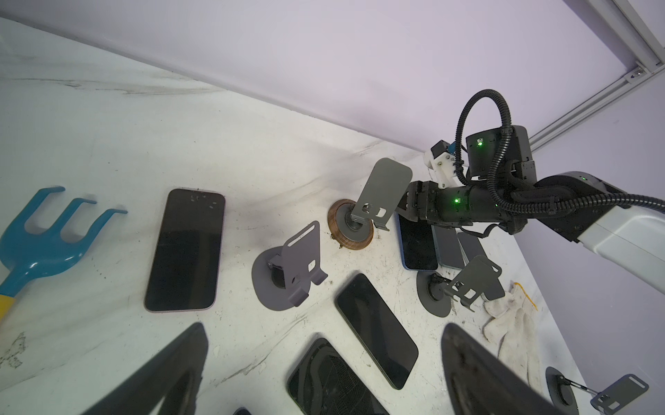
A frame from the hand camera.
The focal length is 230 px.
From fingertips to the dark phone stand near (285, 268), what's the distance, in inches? 6.4in in a straight line.
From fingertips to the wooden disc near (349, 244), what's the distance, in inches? 12.2in in a straight line.
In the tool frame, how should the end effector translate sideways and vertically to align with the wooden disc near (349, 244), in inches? Move 1.5in right and 6.0in down.
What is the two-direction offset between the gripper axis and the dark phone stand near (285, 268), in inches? You'd move 1.8in left and 3.3in down.
